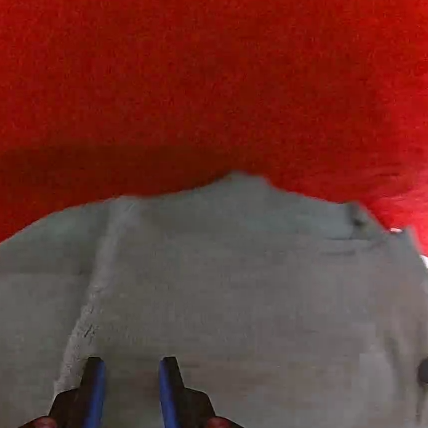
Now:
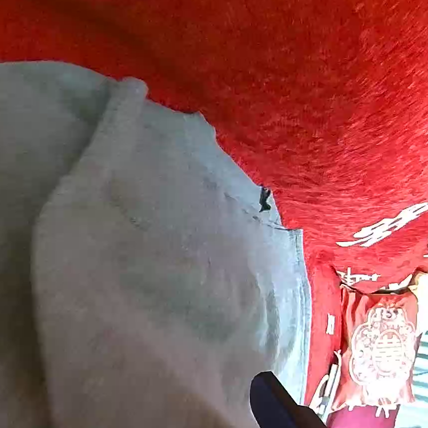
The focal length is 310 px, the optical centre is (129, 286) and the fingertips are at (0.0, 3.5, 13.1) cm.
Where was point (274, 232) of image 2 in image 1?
[379, 250]
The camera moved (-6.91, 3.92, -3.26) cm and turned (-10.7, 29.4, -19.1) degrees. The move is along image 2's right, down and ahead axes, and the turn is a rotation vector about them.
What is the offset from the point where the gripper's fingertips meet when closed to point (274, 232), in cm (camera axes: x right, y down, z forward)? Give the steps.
Match in image 1: (379, 250)
Lens distortion: too large to triangulate
Estimated depth ≈ 31.7 cm
Right of the camera ≈ 16.2 cm
Down from the camera ≈ -6.0 cm
From the fingertips = (right, down, depth) - fingertips = (16.2, -6.0, 31.7) - (0.0, 3.5, 13.1) = (16.2, -9.5, 18.6) cm
Between the fingers? no
